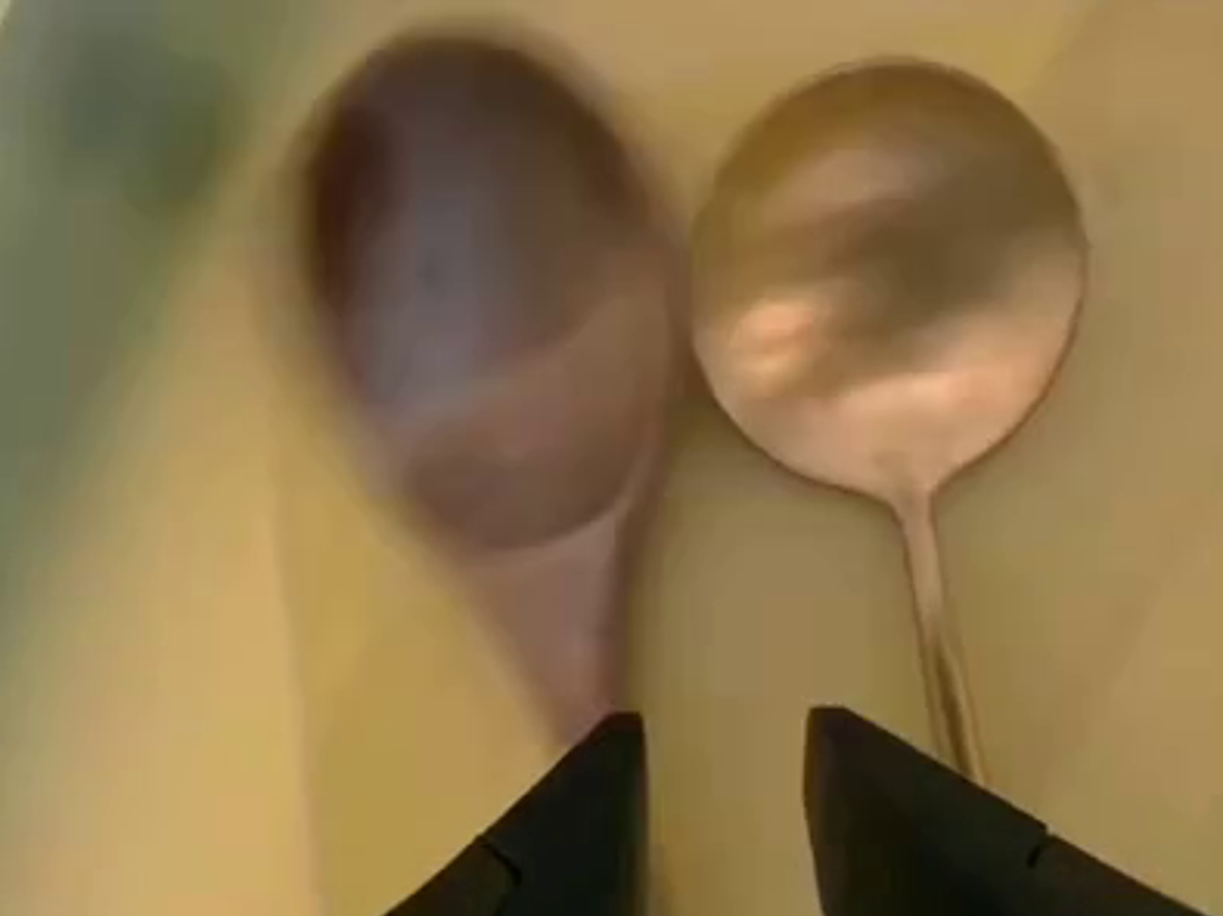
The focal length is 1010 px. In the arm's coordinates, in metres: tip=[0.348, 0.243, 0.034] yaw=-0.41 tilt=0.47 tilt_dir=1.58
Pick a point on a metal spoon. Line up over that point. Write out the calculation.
Metal spoon: pixel (892, 253)
Going straight down, the gripper lands at: (746, 720)
Error right in the image ≈ 0.022 m
Error up in the image ≈ 0.061 m
Image right, in the arm's axes = (cos(yaw), sin(yaw)) = (cos(-0.41), sin(-0.41)) = (0.917, -0.399)
Image up, in the arm's axes = (-sin(yaw), cos(yaw)) = (0.399, 0.917)
Move = error right × image right + error up × image up = 0.022 × (0.917, -0.399) + 0.061 × (0.399, 0.917) = (0.045, 0.047) m
Goal = tip + move = (0.348, 0.243) + (0.045, 0.047) = (0.393, 0.290) m
Length of the move = √(0.045² + 0.047²) = 0.065 m
Lined up before the move (within 0.02 m)? 0.065 ≥ 0.02, so no
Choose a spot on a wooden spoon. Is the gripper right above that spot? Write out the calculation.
Wooden spoon: pixel (491, 343)
Going straight down, the gripper lands at: (746, 720)
Error right in the image ≈ -0.030 m
Error up in the image ≈ 0.051 m
Image right, in the arm's axes = (cos(yaw), sin(yaw)) = (cos(-0.41), sin(-0.41)) = (0.917, -0.399)
Image up, in the arm's axes = (-sin(yaw), cos(yaw)) = (0.399, 0.917)
Move = error right × image right + error up × image up = -0.030 × (0.917, -0.399) + 0.051 × (0.399, 0.917) = (-0.007, 0.059) m
Goal = tip + move = (0.348, 0.243) + (-0.007, 0.059) = (0.341, 0.302) m
Length of the move = √((-0.007)² + 0.059²) = 0.059 m
Lined up (within 0.02 m)? 0.059 ≥ 0.02, so no
